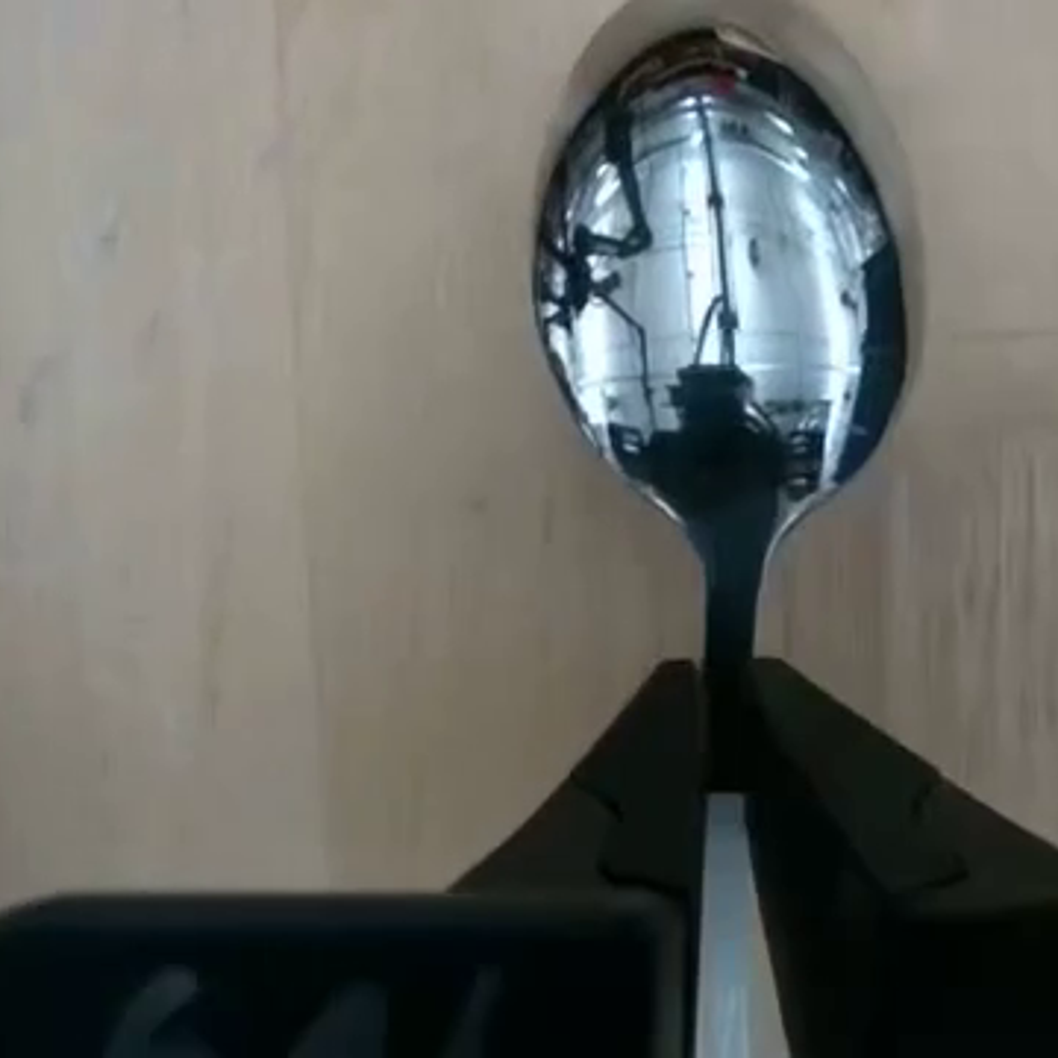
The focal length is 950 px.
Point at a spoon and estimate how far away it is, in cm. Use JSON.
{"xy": [718, 289], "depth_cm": 10.4}
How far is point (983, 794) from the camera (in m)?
0.116
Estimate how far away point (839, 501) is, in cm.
11.6
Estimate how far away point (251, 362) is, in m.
0.116
